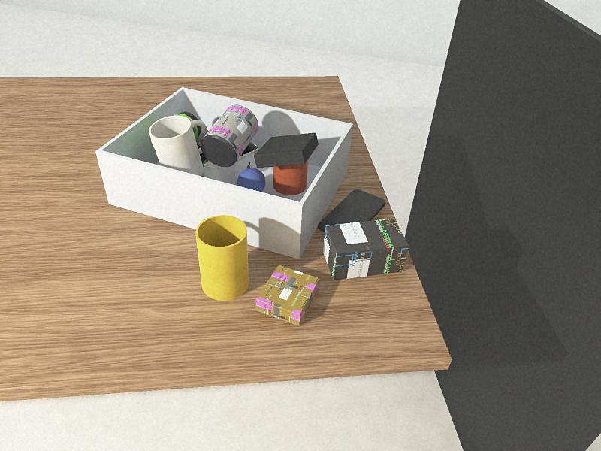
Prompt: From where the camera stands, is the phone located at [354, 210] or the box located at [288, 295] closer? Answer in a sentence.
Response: The box is closer to the camera.

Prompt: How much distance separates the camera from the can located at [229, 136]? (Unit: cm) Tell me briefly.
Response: Approximately 91.1 cm.

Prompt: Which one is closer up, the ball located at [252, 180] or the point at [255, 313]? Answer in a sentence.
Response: The nearer one is the point at [255, 313].

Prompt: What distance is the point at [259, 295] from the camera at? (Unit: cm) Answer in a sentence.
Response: I'd say 77.9 cm.

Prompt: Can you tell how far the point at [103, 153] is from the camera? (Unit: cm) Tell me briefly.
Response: Somewhere near 90.2 cm.

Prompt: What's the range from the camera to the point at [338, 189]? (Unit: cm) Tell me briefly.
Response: Roughly 105.5 cm from the viewpoint.

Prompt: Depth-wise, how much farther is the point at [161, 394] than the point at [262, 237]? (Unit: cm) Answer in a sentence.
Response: Depth difference is 71.6 cm.

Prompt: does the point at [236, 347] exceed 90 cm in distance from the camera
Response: no

